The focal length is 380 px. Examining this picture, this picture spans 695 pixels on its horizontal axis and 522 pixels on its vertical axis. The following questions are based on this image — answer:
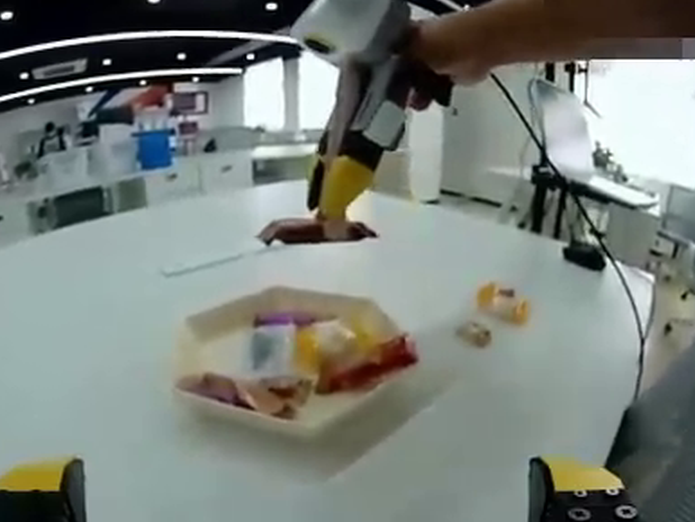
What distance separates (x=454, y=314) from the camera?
450mm

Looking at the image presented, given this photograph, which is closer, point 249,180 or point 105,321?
point 105,321

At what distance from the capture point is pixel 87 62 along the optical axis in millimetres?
4529

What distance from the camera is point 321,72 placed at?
5378mm

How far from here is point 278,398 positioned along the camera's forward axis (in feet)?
0.909

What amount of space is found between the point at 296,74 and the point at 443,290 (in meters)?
5.913

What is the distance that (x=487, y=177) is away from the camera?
473.4 centimetres

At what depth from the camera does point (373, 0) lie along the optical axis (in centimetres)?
23.8

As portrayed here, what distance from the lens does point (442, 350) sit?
0.376 metres

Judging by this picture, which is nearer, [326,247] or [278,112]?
[326,247]

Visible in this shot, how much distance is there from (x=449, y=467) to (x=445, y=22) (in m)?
0.335

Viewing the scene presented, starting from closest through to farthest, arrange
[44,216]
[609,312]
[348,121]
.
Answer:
[348,121] < [609,312] < [44,216]

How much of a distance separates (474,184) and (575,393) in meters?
4.953

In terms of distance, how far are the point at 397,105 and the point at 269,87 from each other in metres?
6.225

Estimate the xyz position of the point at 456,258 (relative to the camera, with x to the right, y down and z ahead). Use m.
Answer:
(0.190, -0.007, 0.645)

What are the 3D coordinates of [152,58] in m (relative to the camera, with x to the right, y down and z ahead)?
(-3.213, -3.623, 5.283)

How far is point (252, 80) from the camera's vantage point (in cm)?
577.7

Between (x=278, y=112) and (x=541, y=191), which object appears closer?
(x=541, y=191)

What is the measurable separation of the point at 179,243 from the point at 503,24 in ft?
2.162

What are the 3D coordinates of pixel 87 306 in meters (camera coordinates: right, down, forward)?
(-0.357, 0.056, 0.435)

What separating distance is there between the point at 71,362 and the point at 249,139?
3.878 metres

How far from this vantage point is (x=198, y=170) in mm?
2398

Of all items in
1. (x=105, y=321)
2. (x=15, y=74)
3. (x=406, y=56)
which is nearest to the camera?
(x=406, y=56)
